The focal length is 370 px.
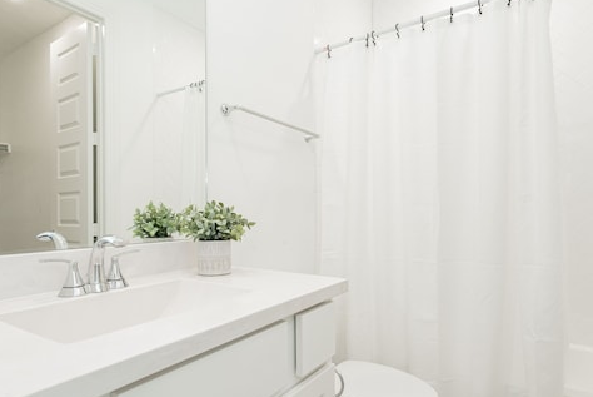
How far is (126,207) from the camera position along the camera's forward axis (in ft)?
3.46

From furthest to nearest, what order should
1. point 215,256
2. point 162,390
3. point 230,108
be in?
1. point 230,108
2. point 215,256
3. point 162,390

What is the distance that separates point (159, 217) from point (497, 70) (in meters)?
1.34

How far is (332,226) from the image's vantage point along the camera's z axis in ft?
5.82

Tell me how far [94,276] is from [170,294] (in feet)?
0.61

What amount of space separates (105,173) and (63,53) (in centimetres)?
30

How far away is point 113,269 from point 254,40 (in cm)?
103

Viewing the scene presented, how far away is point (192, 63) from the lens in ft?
4.02

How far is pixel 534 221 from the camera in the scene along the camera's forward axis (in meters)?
1.31

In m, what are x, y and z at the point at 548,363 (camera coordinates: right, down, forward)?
(0.90, 0.59, 1.26)

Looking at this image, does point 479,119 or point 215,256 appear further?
point 479,119

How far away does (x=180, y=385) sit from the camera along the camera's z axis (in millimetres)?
550

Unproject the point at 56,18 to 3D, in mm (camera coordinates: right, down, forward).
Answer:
(-563, -424, 915)

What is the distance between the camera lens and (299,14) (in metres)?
1.78

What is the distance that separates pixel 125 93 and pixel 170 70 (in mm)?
175

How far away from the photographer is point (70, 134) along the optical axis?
95cm

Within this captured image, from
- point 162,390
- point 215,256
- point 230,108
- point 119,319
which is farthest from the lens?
point 230,108

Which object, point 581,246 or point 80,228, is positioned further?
point 581,246

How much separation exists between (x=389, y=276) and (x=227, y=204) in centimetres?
80

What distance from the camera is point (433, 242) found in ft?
5.02

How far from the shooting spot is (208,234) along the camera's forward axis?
3.51 feet

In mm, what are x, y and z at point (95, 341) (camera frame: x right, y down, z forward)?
(-284, 204, 534)

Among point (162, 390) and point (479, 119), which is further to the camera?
point (479, 119)
